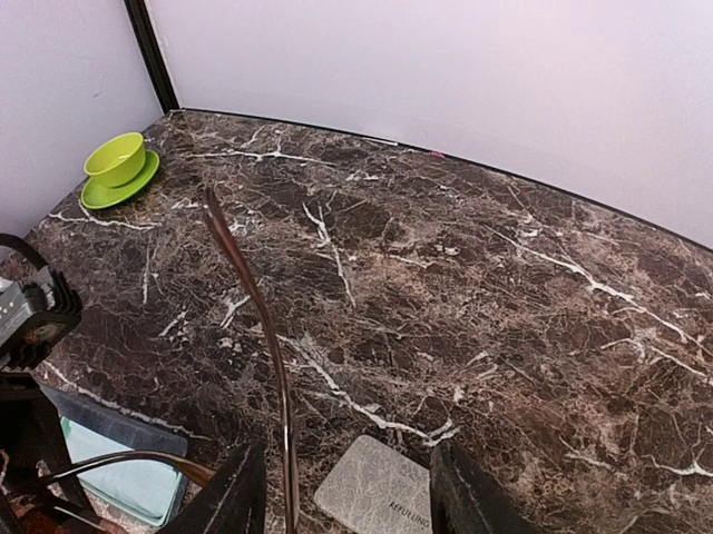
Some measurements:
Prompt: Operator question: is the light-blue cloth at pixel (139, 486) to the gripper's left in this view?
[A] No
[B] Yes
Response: B

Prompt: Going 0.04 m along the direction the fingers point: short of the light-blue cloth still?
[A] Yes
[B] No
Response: A

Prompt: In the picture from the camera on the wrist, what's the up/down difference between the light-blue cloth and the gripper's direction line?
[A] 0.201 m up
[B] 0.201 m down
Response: B

